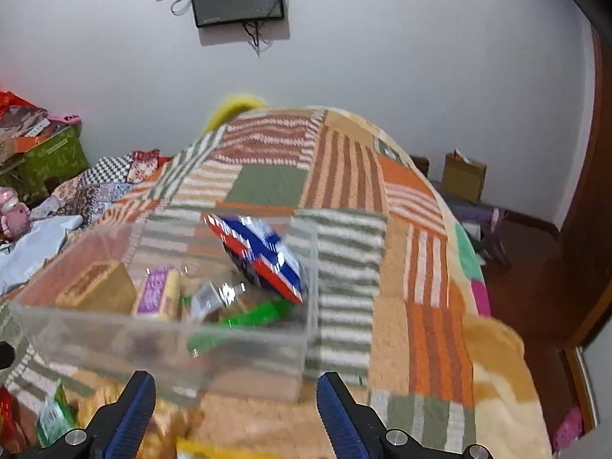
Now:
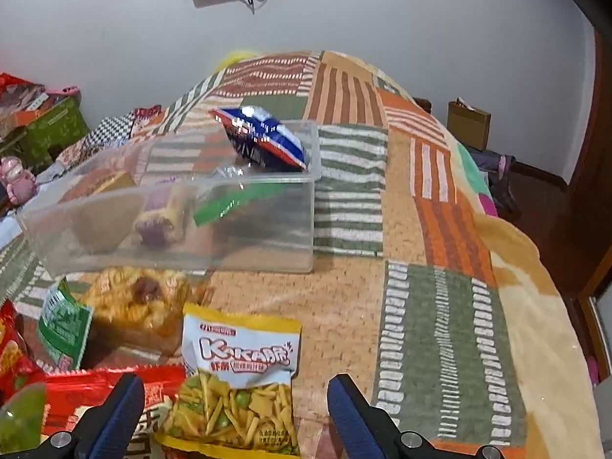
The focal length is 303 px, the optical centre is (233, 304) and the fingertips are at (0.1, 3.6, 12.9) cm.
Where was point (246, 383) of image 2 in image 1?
out of view
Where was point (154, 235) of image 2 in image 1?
[146, 343]
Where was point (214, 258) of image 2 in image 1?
[204, 375]
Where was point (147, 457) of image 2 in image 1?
out of view
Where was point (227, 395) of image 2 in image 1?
out of view
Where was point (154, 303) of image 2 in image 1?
[150, 438]
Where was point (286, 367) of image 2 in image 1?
out of view
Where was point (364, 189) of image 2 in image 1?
[358, 289]
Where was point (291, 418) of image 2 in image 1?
out of view
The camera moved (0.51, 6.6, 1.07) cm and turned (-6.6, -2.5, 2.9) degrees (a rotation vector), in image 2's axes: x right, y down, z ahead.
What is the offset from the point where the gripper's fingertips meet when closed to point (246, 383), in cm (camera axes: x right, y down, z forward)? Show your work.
Match in image 1: out of view, so can't triangulate
Depth by eye ≈ 13.8 cm
Right of the camera = (x - centre x) * depth / focal length = (246 - 233) * 13.8 / 303 = 0.6 cm
Down from the camera = (y - centre y) * depth / focal length = (383 - 304) * 13.8 / 303 = 3.6 cm
From the fingertips = (right, down, depth) - fingertips = (0.6, 3.6, 13.8) - (0.1, 3.6, 12.9) = (0.5, 0.0, 0.9) cm
Between the fingers? maybe
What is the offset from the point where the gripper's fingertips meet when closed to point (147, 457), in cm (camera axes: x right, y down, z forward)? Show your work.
Match in image 1: out of view, so can't triangulate
Depth by eye ≈ 11.4 cm
Right of the camera ≈ -3.7 cm
Down from the camera ≈ 6.5 cm
From the fingertips = (right, down, depth) - fingertips = (-3.7, 6.5, 11.4) - (0.1, 3.6, 12.9) = (-3.8, 2.9, -1.5) cm
Between the fingers? no
